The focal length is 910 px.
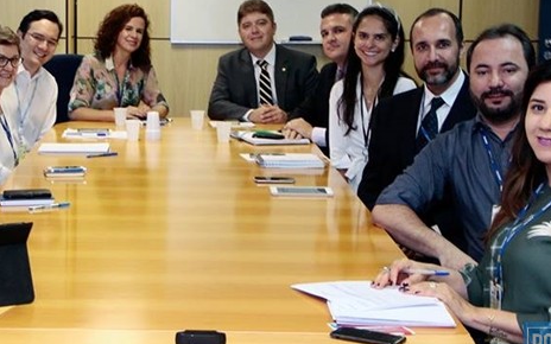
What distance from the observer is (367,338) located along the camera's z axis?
1659 mm

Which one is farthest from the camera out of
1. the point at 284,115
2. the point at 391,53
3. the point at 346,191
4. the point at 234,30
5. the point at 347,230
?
the point at 234,30

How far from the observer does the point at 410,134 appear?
3566 mm

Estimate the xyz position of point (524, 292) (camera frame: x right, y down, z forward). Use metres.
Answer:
(0.56, 0.27, 2.06)

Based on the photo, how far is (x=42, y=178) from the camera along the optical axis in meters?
3.32

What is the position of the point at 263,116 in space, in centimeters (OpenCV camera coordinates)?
(-8, -34, 559)

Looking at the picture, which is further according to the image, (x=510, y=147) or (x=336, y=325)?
(x=510, y=147)

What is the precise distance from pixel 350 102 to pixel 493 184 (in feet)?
5.25

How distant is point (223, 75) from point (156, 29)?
4.29 ft

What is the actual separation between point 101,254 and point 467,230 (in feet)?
4.17

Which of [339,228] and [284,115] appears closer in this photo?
[339,228]

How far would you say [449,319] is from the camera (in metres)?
1.78

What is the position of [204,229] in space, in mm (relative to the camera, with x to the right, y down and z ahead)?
(-202, 165, 2590)

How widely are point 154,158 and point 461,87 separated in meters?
1.35

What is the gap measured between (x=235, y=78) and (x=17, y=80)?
1.46 meters

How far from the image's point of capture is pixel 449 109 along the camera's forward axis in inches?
139

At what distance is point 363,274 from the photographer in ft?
7.01

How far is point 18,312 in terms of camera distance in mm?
1778

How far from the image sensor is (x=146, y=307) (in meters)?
1.84

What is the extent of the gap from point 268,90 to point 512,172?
3.80 meters

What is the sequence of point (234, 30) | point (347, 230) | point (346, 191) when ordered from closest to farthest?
point (347, 230) → point (346, 191) → point (234, 30)

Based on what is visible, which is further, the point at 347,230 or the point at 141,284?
the point at 347,230

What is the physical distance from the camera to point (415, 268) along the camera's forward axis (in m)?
2.08
